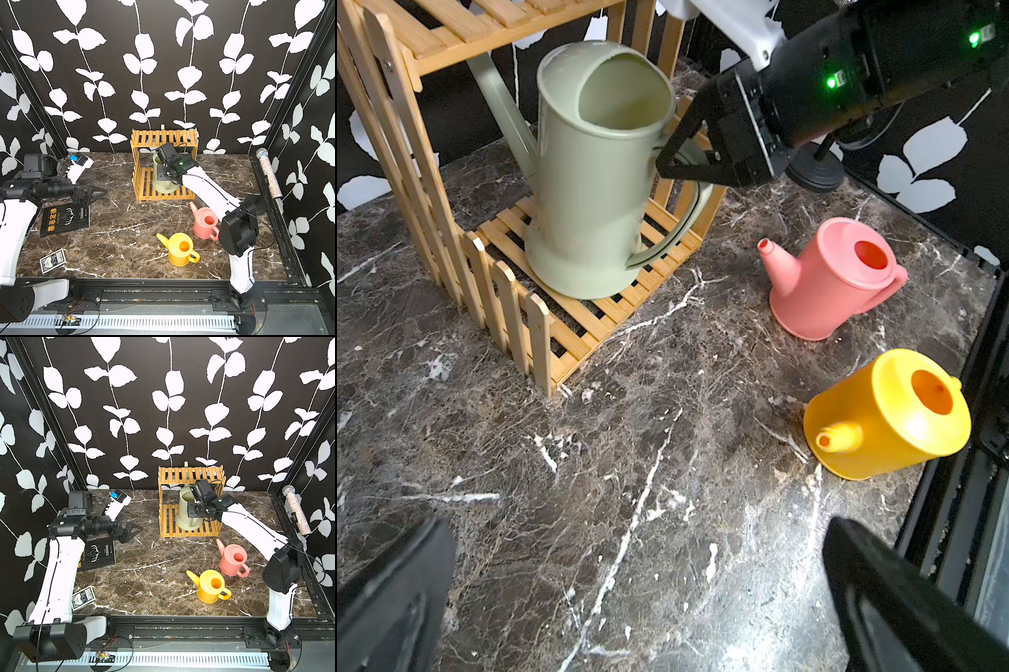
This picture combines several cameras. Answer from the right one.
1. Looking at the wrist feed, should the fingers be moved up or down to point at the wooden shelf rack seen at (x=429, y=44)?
up
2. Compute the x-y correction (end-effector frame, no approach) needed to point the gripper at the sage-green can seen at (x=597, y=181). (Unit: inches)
left: 1.3, up: 1.4
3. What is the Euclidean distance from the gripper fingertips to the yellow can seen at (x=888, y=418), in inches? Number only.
12.9
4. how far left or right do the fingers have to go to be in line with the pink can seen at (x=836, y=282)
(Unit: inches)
right: 8.6
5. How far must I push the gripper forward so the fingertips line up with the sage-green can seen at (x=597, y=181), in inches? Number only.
11.0
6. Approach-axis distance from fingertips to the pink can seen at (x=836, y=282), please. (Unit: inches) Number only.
13.0
